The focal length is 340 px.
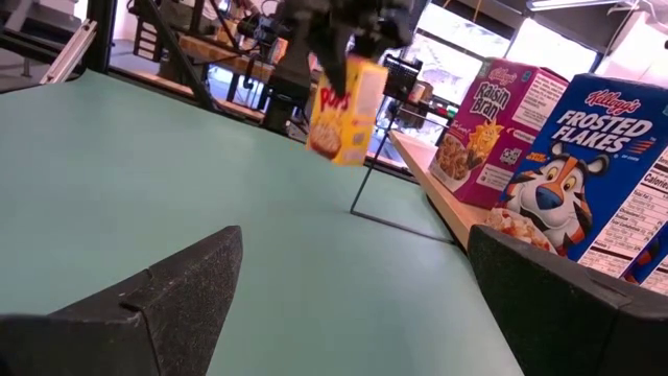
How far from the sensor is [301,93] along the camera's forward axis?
0.683m

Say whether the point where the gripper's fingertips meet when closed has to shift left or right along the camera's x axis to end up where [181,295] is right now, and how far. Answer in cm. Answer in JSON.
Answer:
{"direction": "left", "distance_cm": 4.4}

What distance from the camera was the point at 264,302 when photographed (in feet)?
1.027

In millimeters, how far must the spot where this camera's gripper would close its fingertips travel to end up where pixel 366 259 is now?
354

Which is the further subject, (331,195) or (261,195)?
(331,195)

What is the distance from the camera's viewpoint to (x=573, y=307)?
6.9 cm

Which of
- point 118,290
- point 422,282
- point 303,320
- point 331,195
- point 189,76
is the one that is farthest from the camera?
point 331,195

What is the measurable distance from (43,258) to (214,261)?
0.265m

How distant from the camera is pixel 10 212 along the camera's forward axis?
0.290 m

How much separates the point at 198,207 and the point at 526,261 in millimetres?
393

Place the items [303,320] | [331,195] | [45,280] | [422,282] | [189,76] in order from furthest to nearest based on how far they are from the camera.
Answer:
[331,195], [189,76], [422,282], [303,320], [45,280]

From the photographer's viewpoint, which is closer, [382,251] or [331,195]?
[382,251]

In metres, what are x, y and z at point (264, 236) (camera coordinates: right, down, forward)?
(-0.092, 0.062, 0.410)

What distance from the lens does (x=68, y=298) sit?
0.790ft

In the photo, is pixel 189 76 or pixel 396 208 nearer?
pixel 189 76

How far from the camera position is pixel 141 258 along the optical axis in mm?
302

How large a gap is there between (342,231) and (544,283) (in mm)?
424

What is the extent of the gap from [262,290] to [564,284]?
0.959 ft

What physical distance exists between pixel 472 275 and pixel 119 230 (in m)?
0.470

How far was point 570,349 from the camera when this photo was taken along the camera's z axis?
71 mm

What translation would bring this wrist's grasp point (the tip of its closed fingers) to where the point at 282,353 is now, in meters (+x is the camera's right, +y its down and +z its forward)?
(-0.058, 0.114, 0.161)

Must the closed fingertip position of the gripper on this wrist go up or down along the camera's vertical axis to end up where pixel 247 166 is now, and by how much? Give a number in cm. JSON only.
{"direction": "up", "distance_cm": 4.8}

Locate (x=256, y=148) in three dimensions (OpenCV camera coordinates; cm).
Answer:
(-16.5, -6.8, 66.6)

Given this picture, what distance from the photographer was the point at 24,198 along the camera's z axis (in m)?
0.310

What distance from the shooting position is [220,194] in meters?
0.458

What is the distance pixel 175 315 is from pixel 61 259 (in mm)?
274

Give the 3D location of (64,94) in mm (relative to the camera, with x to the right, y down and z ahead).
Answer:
(-442, -142, 544)
